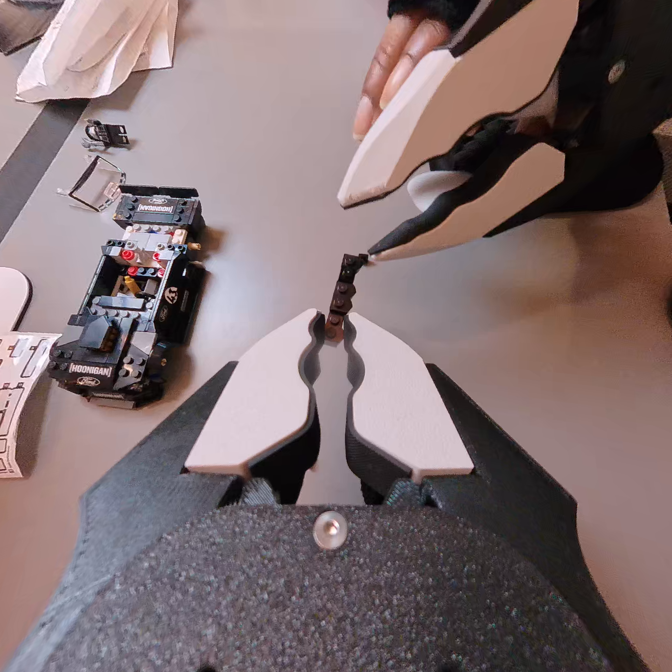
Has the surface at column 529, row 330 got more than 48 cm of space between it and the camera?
No
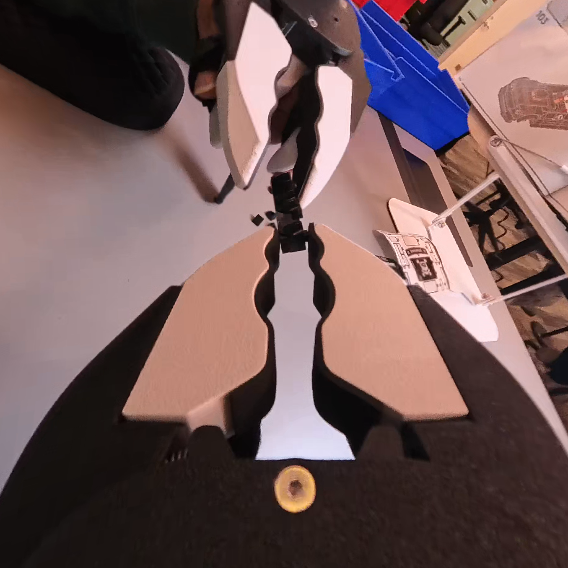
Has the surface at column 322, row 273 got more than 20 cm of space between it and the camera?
No
